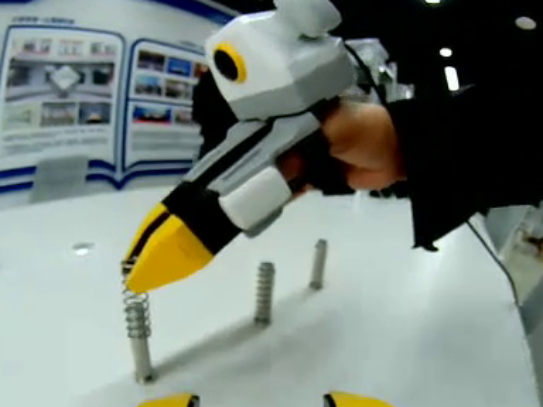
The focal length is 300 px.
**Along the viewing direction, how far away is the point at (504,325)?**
26.0 cm

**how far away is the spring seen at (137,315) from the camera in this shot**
15.3 cm

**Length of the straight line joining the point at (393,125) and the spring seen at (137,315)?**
20.1 cm

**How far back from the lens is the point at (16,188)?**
146.4 cm

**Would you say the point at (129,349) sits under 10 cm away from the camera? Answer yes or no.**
No

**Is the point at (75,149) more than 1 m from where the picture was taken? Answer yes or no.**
Yes

